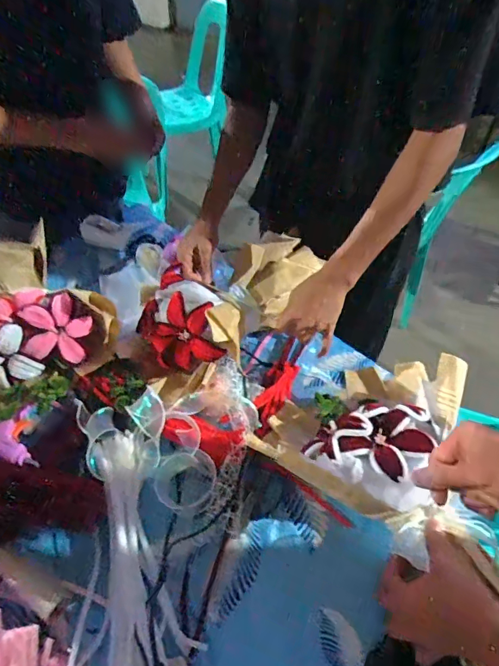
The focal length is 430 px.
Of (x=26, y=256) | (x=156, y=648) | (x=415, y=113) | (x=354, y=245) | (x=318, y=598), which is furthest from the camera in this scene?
(x=415, y=113)

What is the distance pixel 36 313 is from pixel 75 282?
9.34 inches

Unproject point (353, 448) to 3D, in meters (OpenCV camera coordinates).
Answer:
(0.136, 0.151, 0.567)

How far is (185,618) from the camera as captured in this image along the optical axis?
1.718 ft

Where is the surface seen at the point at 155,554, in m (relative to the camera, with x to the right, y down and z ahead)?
(-0.124, 0.291, 0.567)

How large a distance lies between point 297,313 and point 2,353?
45.6 centimetres

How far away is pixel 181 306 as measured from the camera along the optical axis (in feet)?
2.139

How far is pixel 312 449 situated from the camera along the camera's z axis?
22.88 inches

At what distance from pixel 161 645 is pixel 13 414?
1.312ft

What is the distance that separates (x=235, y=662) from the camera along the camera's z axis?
50.1 centimetres

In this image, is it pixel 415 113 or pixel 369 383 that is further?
pixel 415 113

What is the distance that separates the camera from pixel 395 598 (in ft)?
1.771

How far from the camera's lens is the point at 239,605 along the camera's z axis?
54.1 cm

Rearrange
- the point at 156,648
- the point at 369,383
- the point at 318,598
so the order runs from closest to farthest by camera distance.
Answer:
the point at 156,648 → the point at 318,598 → the point at 369,383

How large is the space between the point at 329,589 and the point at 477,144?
6.360 feet

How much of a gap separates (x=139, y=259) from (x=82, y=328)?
0.750ft

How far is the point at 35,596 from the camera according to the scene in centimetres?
53.1

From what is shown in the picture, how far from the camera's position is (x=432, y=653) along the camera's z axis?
505 mm

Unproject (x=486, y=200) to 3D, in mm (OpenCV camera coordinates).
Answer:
(1018, -568, 1850)

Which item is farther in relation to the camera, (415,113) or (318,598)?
(415,113)

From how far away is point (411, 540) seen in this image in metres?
0.506

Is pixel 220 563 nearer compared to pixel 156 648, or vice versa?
pixel 156 648

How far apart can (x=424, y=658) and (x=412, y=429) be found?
0.262m
